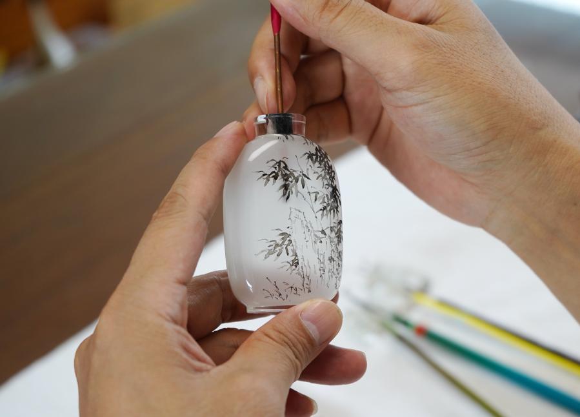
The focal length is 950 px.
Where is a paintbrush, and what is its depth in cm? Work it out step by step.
Position in the image: (279, 121)
Edge pixels: (272, 4), (281, 133)
Span in pixels = √((281 - 272)² + (133 - 4)²) = 129 px
True span ≈ 5.2 cm
Distance = focal length · true span / span in pixels = 950 · 5.2 / 129 = 38.3 cm
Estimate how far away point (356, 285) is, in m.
0.485
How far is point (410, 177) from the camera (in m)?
0.475
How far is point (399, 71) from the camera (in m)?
0.378
